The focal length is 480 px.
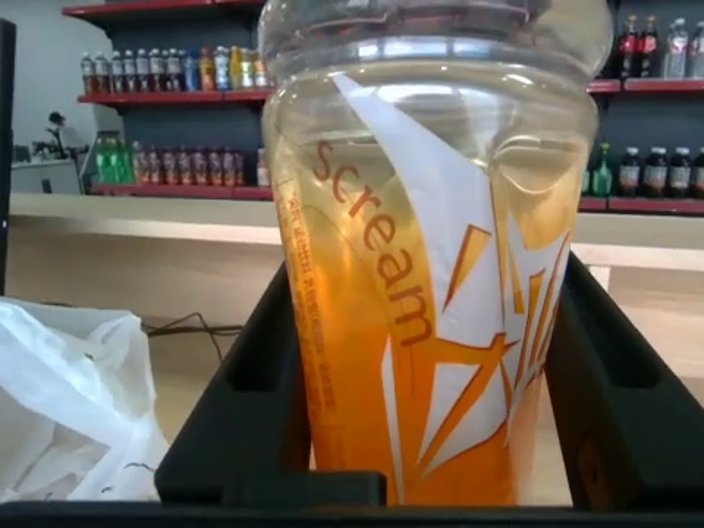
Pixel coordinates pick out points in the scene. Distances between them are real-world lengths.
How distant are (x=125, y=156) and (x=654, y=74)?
1.985 metres

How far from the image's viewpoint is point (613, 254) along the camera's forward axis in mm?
351

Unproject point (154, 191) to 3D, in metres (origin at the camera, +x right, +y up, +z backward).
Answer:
(-0.811, 0.300, -2.059)

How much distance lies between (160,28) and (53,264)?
71.06 inches

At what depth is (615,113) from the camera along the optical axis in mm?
1639

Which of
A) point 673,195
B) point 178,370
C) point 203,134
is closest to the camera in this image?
point 178,370

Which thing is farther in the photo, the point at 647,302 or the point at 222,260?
the point at 222,260

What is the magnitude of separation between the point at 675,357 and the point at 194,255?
1.707 feet

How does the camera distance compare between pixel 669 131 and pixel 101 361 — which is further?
pixel 669 131

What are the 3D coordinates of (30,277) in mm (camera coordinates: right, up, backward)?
(-431, -19, -680)

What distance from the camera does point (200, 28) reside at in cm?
205.1

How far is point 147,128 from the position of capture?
217.9 centimetres

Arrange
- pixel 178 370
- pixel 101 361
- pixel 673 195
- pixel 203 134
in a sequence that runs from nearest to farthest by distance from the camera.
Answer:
1. pixel 101 361
2. pixel 178 370
3. pixel 673 195
4. pixel 203 134

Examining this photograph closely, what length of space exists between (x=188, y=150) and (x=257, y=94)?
38.2cm

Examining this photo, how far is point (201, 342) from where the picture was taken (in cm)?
57.8

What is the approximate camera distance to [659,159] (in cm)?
152.3

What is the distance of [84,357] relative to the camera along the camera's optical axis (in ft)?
1.103

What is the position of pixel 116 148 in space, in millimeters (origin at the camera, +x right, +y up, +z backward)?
(-931, 458, -1987)

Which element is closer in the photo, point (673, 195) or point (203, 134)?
point (673, 195)

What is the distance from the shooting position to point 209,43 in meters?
2.067

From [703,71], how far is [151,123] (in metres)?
2.113

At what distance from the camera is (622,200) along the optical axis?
1.571 metres

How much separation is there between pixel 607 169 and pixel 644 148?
19.2cm
